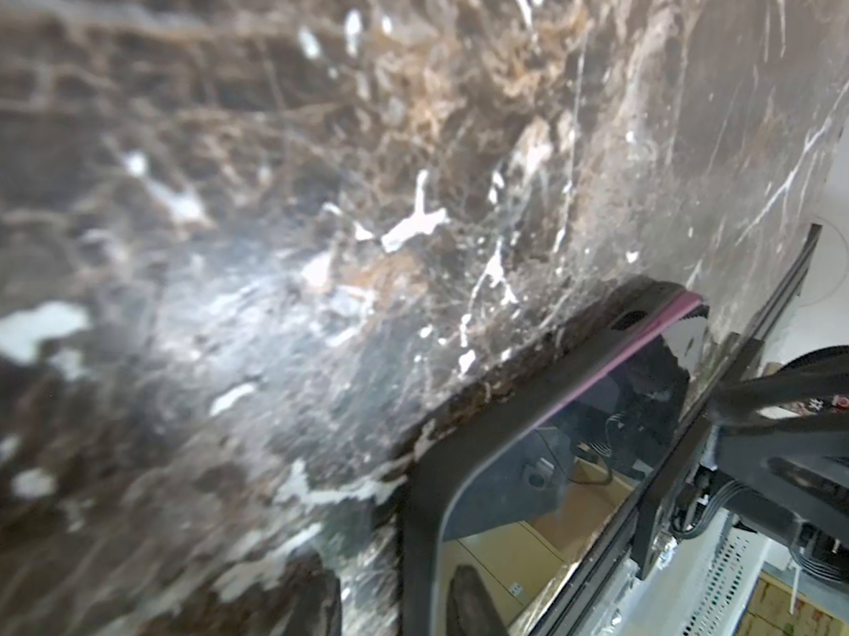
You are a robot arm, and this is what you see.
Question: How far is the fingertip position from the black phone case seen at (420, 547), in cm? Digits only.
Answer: 1.4

